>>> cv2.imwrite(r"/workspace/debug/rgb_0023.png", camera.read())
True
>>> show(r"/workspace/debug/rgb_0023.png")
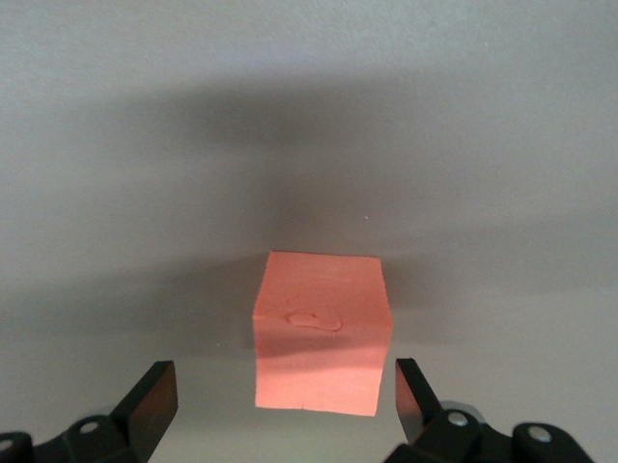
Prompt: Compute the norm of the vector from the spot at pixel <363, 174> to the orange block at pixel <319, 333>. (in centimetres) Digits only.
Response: 8.1

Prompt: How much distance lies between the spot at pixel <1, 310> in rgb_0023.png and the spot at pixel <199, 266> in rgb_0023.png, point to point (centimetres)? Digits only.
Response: 14.3

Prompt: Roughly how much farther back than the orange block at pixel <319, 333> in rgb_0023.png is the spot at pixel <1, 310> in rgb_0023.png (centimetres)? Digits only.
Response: 7.9

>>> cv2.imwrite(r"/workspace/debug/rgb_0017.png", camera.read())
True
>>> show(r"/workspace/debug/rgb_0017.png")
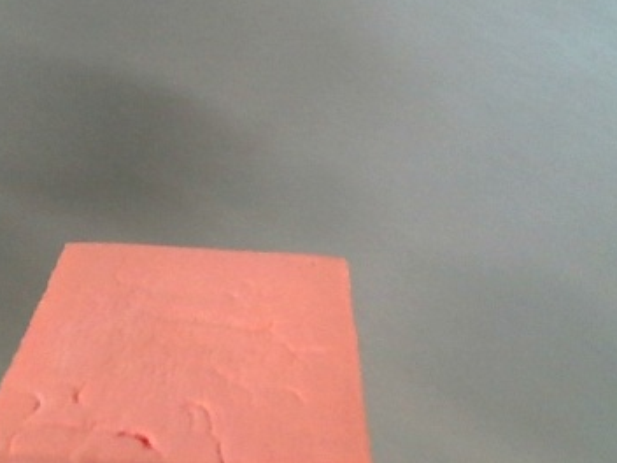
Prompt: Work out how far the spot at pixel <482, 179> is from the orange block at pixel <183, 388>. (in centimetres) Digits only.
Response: 22.5

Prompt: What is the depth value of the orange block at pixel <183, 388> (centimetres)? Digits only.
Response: 11.9

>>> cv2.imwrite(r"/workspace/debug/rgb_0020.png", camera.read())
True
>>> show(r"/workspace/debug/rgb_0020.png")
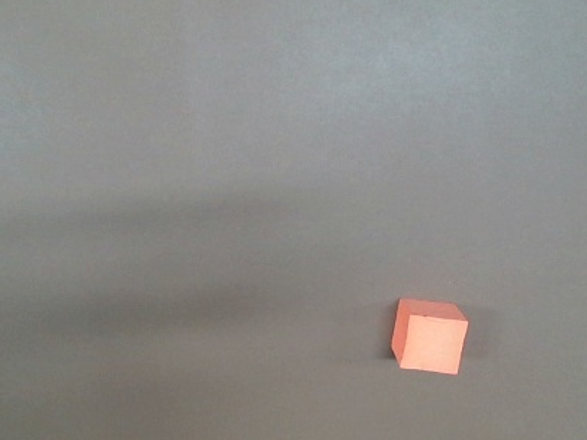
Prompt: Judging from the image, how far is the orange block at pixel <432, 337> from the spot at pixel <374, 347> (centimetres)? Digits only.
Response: 8.4

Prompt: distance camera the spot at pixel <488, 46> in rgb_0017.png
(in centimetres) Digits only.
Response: 29.4

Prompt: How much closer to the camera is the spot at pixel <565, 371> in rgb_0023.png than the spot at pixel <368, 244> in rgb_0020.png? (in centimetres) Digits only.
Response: 37.8

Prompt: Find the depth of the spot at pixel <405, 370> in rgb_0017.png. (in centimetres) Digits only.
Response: 34.9

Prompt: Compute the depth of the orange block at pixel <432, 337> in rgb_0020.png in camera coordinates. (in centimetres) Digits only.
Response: 57.7

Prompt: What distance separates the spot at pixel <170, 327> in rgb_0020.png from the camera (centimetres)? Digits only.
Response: 64.1

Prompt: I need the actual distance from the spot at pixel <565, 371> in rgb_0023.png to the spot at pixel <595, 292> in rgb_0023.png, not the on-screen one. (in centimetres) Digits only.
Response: 6.2

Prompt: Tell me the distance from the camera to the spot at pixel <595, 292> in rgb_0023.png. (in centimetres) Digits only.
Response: 21.0

